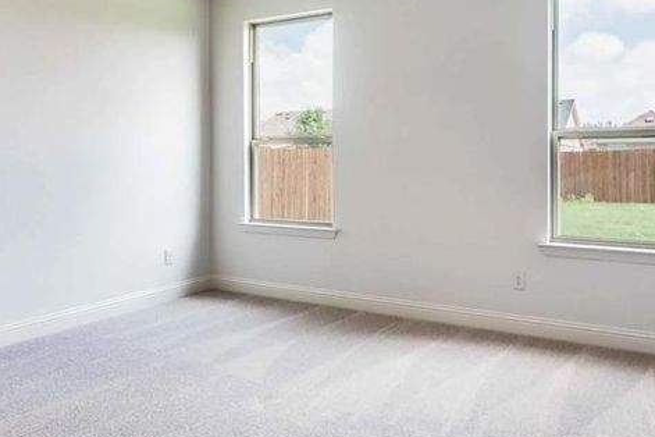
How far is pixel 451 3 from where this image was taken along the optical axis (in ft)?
13.5

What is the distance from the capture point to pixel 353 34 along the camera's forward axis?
4510 mm

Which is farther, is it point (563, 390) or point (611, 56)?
point (611, 56)

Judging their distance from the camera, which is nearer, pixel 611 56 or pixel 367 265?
pixel 611 56

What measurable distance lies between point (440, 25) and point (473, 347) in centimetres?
216

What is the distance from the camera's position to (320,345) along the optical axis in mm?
3821

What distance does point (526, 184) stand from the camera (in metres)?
4.01

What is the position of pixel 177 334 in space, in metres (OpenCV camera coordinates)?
(-1.00, 0.75, 4.00)

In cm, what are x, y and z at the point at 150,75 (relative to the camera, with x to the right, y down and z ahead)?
(-139, -112, 457)

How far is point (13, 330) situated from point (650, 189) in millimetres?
3984

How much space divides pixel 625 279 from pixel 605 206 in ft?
1.46

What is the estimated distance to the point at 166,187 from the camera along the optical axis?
4.83 meters

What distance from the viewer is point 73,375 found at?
10.7ft

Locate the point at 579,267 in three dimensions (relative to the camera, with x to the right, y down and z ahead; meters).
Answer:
(1.56, 0.29, 3.91)

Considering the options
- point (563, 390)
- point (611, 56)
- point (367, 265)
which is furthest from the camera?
point (367, 265)

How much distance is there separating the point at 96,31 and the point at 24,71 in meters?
0.66

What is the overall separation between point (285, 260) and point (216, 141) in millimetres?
1230

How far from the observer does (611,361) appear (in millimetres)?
3616

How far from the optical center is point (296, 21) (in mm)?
4873

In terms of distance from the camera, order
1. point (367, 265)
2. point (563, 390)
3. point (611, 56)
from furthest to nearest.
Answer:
1. point (367, 265)
2. point (611, 56)
3. point (563, 390)

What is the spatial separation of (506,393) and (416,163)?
5.83 ft

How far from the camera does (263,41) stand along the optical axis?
5.07 m

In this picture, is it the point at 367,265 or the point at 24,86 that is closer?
the point at 24,86
